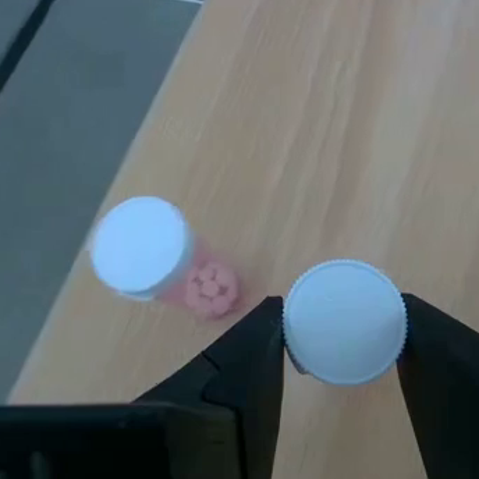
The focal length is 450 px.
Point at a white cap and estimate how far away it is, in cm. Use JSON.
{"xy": [344, 305], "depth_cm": 9.3}
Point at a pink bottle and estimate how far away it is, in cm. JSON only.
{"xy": [156, 262], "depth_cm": 11.5}
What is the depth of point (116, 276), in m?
0.115
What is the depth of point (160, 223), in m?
0.117
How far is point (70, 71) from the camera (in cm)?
145.1
